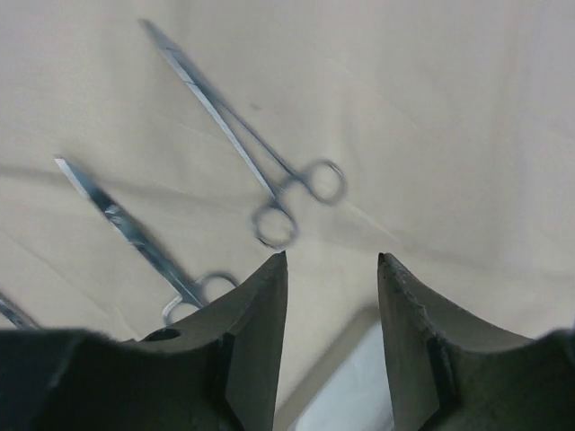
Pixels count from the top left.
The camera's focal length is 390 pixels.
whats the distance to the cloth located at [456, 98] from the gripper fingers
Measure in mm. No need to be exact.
198
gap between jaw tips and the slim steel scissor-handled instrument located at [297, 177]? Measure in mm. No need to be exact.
124
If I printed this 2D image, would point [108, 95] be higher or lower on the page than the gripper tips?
higher
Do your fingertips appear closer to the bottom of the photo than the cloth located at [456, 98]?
yes
